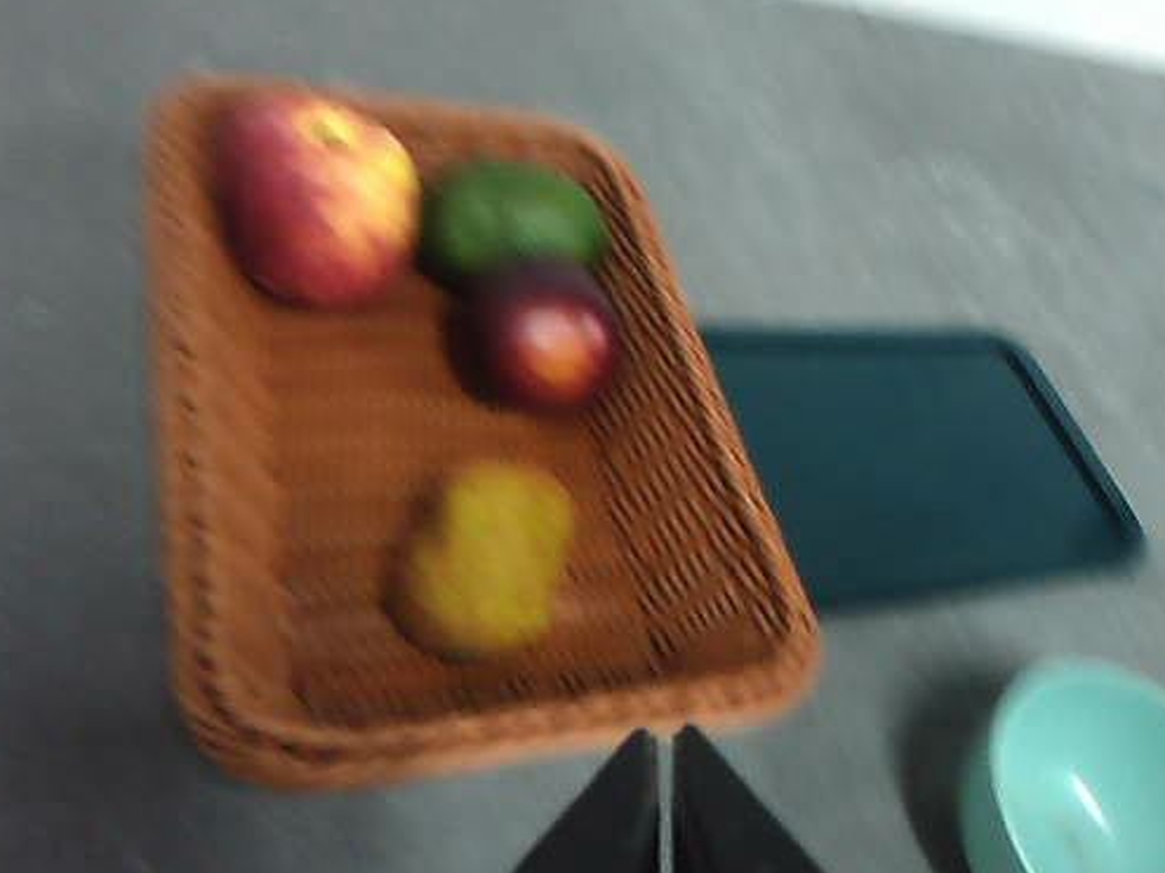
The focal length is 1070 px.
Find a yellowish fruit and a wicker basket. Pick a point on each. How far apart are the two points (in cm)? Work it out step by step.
Yellowish fruit: at (478, 556), depth ≈ 33.4 cm
Wicker basket: at (250, 645), depth ≈ 30.9 cm
Offset across the image ≈ 6.6 cm
Depth offset = 33.4 - 30.9 = 2.5 cm
Straight-line distance = sqrt(offset across the image^2 + depth offset^2) = sqrt(6.6^2 + 2.5^2) = 7.1 cm
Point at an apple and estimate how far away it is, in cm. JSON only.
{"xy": [318, 196], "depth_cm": 38.2}
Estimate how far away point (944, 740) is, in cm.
43.5
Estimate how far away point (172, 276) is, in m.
0.35
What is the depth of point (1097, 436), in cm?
59.9
